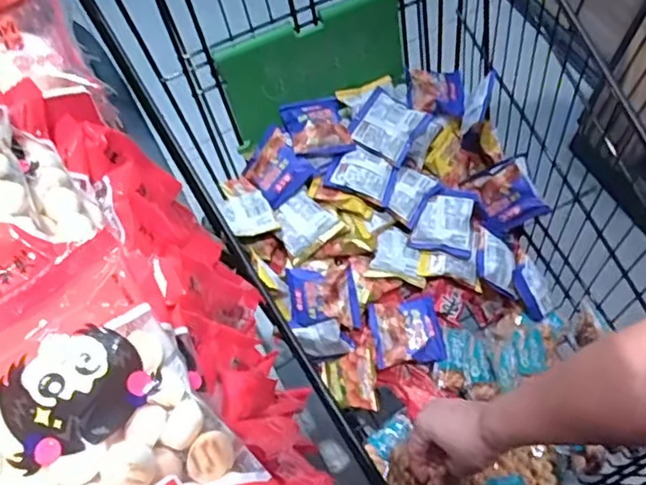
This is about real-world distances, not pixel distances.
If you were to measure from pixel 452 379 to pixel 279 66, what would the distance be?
0.463 metres

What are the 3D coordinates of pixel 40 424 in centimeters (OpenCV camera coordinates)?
(-7.9, 5.1, 17.4)

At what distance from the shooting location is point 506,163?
32.99 inches

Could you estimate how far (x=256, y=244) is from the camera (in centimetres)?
83.4

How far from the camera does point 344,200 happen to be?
0.830 metres

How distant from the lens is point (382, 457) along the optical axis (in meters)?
0.780

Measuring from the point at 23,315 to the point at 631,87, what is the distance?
1197 mm

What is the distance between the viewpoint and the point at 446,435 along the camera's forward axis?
603 millimetres

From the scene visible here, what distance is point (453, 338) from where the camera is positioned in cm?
80.7

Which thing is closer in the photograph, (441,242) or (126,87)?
(126,87)

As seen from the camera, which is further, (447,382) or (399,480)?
(447,382)

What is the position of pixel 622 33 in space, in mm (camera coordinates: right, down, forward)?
(696, -485, 1444)

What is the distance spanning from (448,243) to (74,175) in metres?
0.606

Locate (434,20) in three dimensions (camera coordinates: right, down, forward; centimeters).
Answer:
(15.4, -30.6, 86.0)

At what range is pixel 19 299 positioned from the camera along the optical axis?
19.2 centimetres

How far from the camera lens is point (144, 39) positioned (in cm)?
72.7

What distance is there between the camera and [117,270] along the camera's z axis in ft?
0.658

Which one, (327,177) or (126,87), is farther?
(327,177)

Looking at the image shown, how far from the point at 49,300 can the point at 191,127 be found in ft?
2.147

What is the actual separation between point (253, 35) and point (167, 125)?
15.9 cm

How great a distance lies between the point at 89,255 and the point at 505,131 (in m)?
0.738
